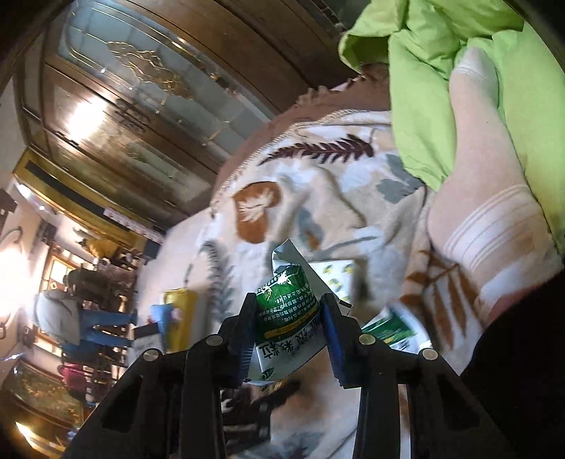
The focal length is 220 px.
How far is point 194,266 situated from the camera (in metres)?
0.438

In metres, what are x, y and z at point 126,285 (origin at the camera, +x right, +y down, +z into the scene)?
(-2.471, 0.660, 2.615)

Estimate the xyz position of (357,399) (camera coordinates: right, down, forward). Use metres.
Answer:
(0.060, 0.136, 0.146)

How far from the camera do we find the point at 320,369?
18.4cm

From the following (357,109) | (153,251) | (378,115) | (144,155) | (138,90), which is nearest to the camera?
(378,115)

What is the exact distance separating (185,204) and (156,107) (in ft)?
3.545

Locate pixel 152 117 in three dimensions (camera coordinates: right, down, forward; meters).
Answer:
(-0.764, -0.704, 0.899)

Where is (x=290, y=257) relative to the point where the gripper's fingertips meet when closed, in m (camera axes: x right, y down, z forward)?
(0.000, -0.028, 0.004)

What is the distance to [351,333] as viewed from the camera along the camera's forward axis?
8.0cm

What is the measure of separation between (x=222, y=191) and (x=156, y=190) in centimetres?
160.4

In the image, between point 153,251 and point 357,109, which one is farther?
point 153,251

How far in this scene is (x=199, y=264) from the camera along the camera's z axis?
41.6 cm

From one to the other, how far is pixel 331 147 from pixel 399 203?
156mm

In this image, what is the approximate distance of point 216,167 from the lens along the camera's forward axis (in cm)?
128.7

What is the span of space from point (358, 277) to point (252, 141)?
416mm

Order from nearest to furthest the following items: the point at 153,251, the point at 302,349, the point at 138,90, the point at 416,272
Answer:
the point at 302,349
the point at 416,272
the point at 138,90
the point at 153,251

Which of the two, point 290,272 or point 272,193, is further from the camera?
point 272,193

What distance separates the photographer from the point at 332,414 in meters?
0.153

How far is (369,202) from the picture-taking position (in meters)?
0.227

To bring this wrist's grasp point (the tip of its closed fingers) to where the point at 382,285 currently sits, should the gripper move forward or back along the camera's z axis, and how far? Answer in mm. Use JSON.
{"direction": "forward", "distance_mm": 54}

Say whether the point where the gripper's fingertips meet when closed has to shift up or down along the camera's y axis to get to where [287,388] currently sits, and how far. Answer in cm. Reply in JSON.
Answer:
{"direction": "down", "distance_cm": 11.0}

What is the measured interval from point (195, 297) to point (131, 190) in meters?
2.066

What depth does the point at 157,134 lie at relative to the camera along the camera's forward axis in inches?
40.57

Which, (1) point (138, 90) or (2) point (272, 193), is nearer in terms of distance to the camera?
(2) point (272, 193)

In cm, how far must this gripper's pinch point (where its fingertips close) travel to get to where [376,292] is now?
9.7

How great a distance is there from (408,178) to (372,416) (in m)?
0.229

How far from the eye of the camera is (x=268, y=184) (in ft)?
1.149
